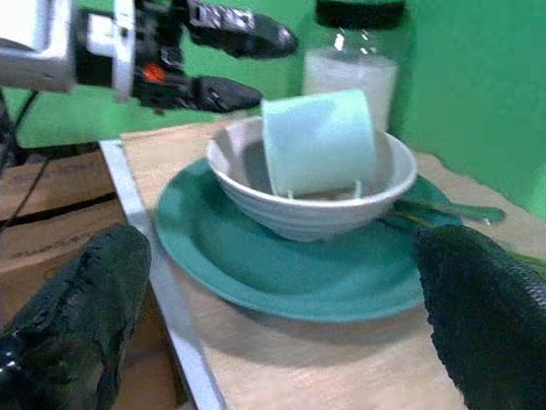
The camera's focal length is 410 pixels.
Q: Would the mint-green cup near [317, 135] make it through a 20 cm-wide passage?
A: yes
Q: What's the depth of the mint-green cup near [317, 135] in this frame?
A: It's roughly 29.4 cm from the lens.
